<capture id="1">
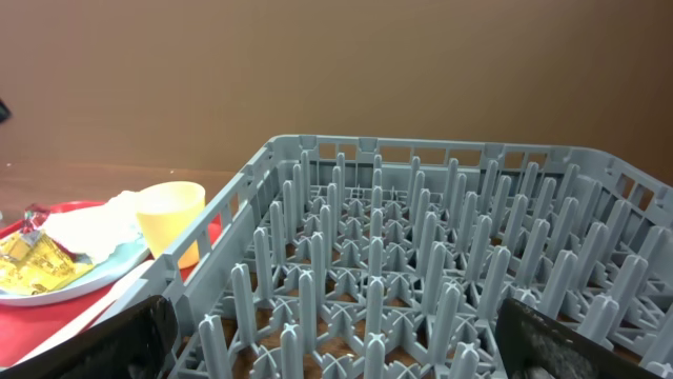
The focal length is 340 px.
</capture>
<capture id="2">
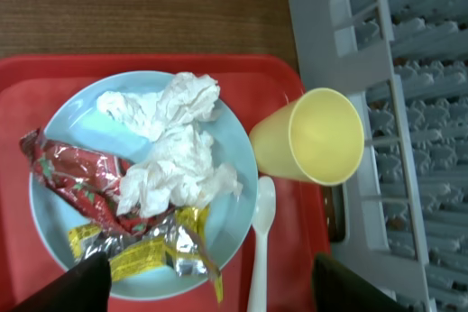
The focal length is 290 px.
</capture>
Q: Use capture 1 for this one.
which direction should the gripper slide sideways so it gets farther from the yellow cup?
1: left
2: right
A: 2
